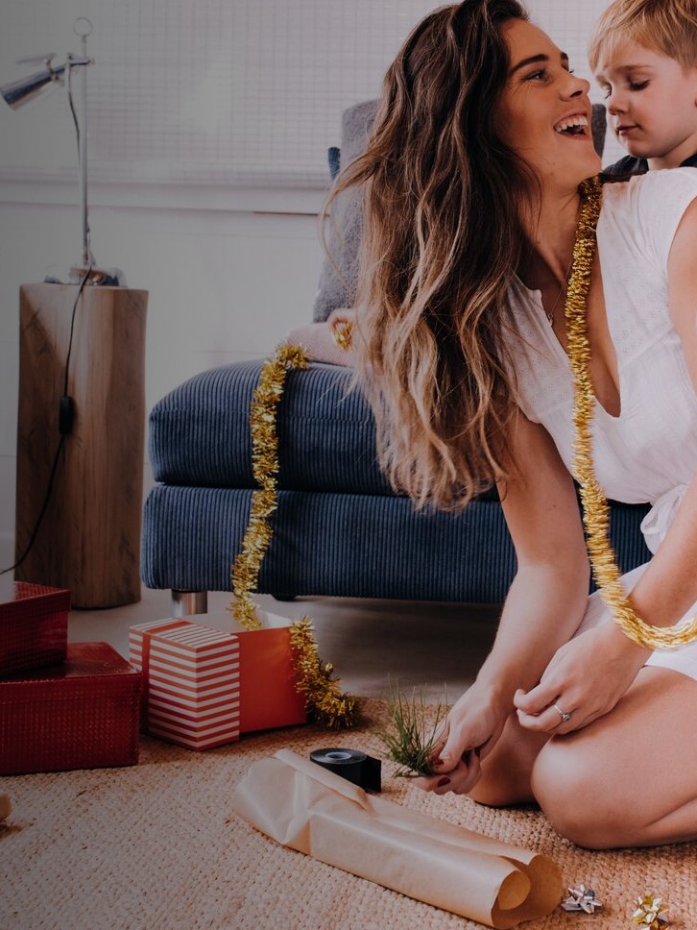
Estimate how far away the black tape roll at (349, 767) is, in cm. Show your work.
Opposite edges: (311, 751), (381, 790)
Actual span: about 9.0 cm
Span in the image = sqrt((381 - 311)^2 + (790 - 751)^2) = 80 px
Focal length: about 1160 px
Distance from the camera = focal length * actual span / span in the image = 1160 * 9.0 / 80 = 130.5 cm
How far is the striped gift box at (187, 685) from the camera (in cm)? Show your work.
Opposite edges: (192, 623), (192, 750)
Actual span: about 16.5 cm
Span in the image = 750 - 623 = 127 px
Distance from the camera = focal length * actual span / span in the image = 1160 * 16.5 / 127 = 150.7 cm
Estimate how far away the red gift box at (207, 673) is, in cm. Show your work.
Opposite edges: (131, 661), (292, 661)
Actual span: about 21.7 cm
Span in the image = 292 - 131 = 161 px
Distance from the camera = focal length * actual span / span in the image = 1160 * 21.7 / 161 = 156.3 cm
